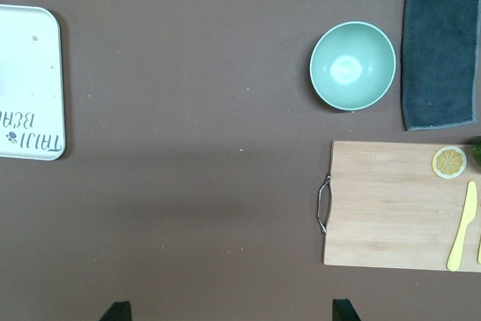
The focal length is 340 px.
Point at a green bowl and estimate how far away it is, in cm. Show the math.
Location: (352, 65)
Opposite edges: (323, 35), (382, 95)
Size in pixels = √((382 - 323)² + (95 - 35)²) = 84 px
Actual size ≈ 13.4 cm
Distance from the camera = focal length × actual size / size in pixels = 340 × 13.4 / 84 = 54.2 cm
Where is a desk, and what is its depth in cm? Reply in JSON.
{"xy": [192, 189], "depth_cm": 64.3}
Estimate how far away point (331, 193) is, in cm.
62.4
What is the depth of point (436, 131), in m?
0.599
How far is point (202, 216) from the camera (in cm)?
65.4
